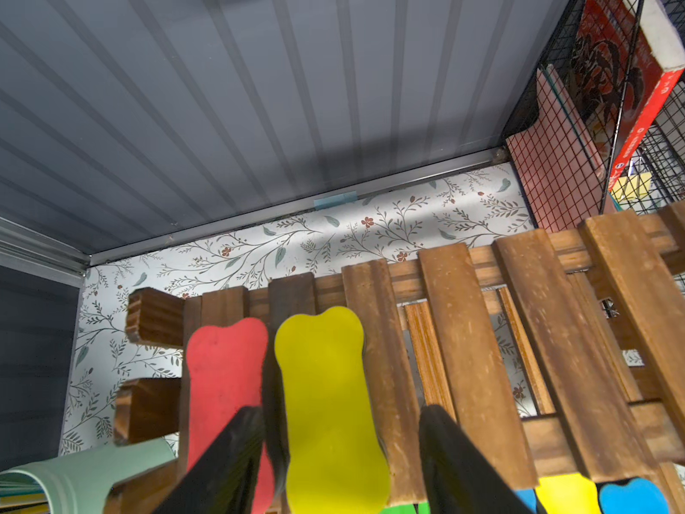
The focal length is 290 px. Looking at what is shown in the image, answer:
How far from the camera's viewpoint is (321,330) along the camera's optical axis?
0.125 meters

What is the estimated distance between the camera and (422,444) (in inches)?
3.69

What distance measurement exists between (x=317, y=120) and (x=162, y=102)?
178 millimetres

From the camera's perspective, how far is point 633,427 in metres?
0.117

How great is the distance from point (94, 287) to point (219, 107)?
379mm

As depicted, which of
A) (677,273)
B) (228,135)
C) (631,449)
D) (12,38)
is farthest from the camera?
(228,135)

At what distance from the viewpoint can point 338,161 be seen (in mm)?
450

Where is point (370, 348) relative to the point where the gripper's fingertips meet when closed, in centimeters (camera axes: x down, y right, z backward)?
(-0.9, 1.5, -4.4)

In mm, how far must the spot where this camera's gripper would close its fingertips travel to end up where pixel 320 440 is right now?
22

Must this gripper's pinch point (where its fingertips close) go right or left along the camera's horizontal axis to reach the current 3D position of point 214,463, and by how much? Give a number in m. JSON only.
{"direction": "left", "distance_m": 0.028}

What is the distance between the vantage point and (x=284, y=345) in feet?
0.407

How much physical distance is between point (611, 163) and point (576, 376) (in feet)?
0.868

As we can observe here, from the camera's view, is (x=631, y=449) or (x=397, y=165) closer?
(x=631, y=449)

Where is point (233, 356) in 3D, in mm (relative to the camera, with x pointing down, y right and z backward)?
(41, -48, -125)

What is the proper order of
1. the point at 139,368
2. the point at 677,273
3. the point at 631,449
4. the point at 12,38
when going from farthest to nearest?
1. the point at 139,368
2. the point at 12,38
3. the point at 677,273
4. the point at 631,449

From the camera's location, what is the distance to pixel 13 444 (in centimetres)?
39.2

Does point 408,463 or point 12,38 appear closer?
point 408,463

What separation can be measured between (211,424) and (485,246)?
0.495 feet

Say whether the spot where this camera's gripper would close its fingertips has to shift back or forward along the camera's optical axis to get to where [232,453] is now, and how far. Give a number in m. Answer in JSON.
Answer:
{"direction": "back", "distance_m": 0.024}

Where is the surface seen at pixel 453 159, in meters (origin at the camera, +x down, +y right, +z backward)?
(-0.154, 0.185, -0.488)

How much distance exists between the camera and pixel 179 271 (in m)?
0.470

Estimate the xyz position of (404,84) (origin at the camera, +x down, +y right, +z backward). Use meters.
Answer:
(-0.197, 0.075, -0.353)

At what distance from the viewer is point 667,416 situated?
0.401 feet

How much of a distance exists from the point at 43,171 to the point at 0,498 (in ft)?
1.089

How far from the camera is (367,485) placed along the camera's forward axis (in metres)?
0.104

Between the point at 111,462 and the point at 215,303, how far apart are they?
298mm

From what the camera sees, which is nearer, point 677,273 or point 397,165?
point 677,273
